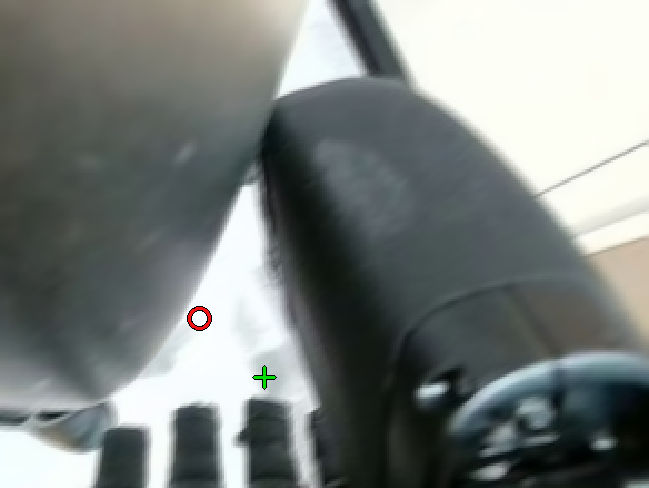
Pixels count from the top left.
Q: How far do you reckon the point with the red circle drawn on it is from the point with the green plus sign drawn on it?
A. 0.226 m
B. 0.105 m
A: B. 0.105 m
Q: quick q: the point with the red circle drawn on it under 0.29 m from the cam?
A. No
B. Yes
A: A. No
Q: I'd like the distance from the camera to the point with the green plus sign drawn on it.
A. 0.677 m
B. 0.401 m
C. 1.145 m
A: A. 0.677 m
